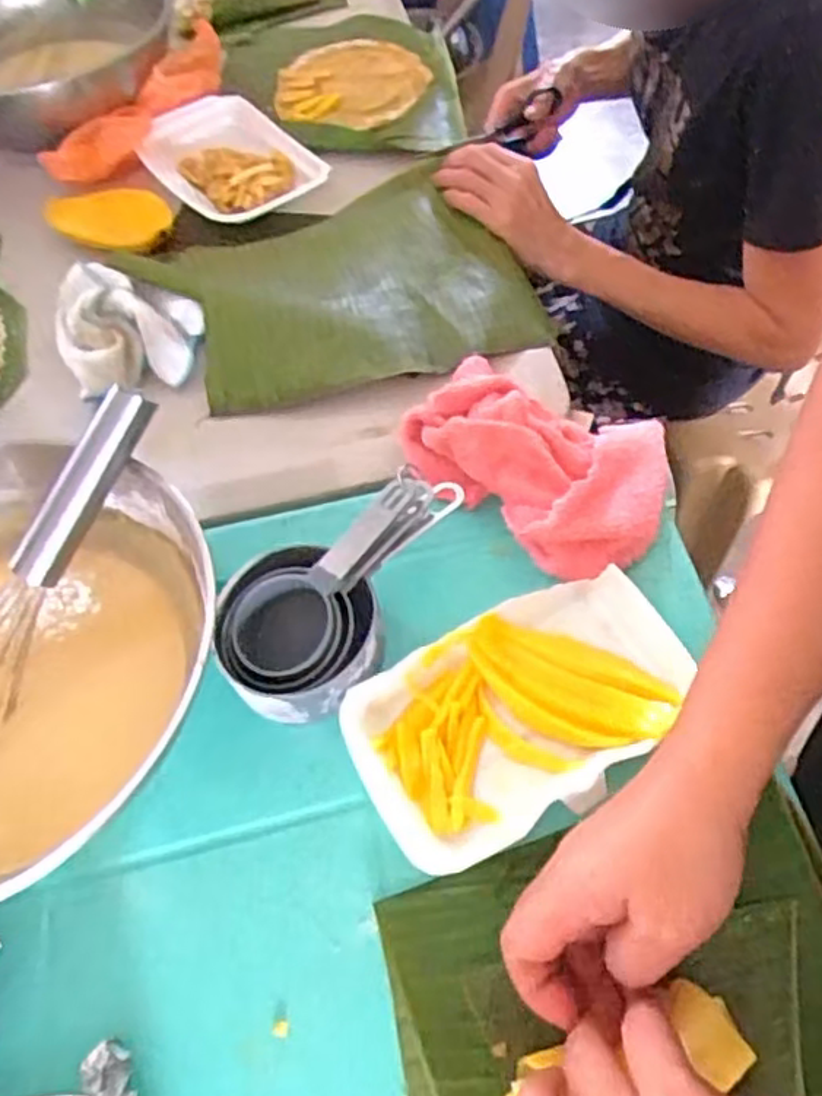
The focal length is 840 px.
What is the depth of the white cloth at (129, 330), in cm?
61.2
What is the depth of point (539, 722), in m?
0.448
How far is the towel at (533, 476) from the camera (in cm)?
54.2
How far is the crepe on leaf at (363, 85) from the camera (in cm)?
85.4
